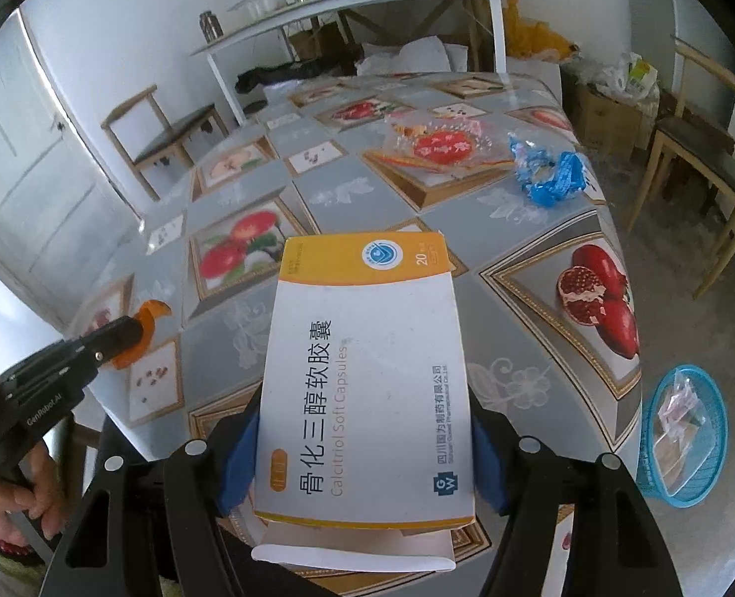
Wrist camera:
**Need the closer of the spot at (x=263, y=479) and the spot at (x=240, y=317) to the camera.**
spot at (x=263, y=479)

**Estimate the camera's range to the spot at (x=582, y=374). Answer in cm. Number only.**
12.7

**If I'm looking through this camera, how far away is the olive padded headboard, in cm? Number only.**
Not in view.

